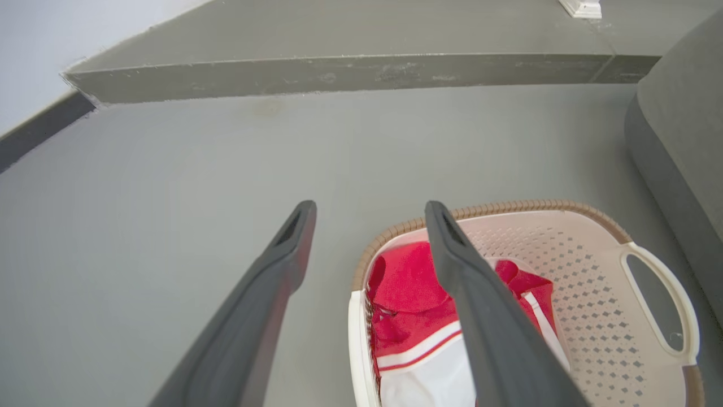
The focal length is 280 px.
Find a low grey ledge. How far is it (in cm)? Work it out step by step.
Position in the image: (295, 75)
Opposite edges: (361, 56), (362, 89)
Size in the image = √((362 − 361)² + (89 − 56)²) = 33 px
Actual size ≈ 6.0 cm
Depth = focal length × actual size / size in the image = 280 × 6.0 / 33 = 50.9 cm
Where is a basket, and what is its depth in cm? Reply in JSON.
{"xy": [566, 243], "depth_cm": 31.6}
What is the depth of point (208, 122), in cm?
49.4
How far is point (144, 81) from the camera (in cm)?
47.6
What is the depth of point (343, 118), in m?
0.503
